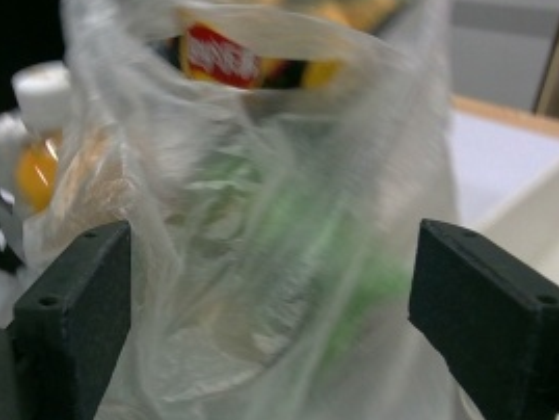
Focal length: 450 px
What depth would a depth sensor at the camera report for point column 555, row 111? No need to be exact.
149 cm
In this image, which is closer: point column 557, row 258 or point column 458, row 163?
point column 557, row 258
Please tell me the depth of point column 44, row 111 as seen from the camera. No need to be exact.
18 cm
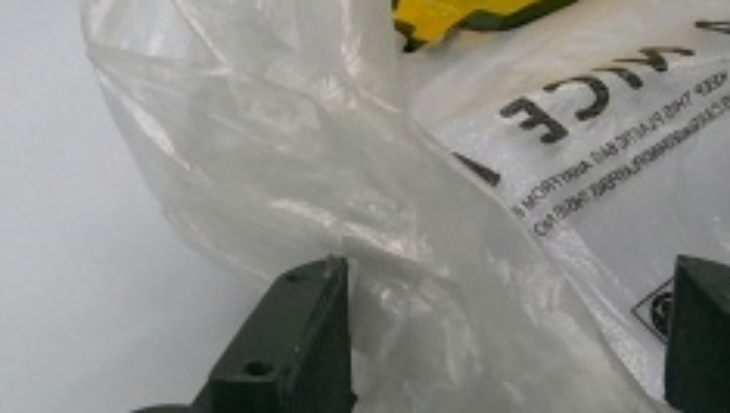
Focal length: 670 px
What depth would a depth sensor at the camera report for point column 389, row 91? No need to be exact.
14 cm
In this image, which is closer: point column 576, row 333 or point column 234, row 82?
point column 576, row 333
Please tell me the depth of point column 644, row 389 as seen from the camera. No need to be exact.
10 cm
